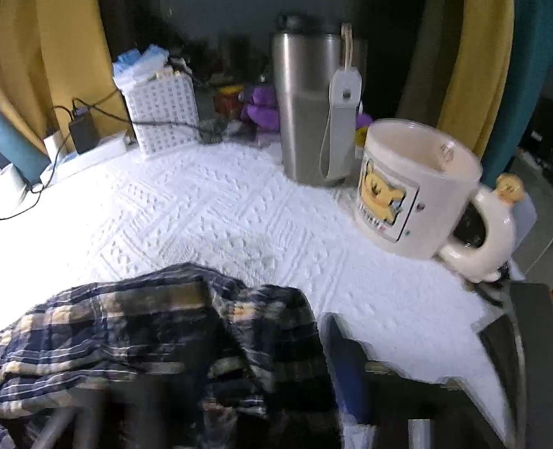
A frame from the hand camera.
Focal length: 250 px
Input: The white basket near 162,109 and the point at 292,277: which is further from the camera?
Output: the white basket near 162,109
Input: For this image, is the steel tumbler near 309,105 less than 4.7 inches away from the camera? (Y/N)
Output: N
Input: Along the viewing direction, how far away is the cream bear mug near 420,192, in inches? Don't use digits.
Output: six inches
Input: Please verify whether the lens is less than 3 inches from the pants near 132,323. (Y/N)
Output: N
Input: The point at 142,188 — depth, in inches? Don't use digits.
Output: eleven inches
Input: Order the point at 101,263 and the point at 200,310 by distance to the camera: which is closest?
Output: the point at 200,310
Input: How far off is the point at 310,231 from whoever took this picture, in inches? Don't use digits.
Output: nine inches
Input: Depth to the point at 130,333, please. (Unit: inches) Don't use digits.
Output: five inches
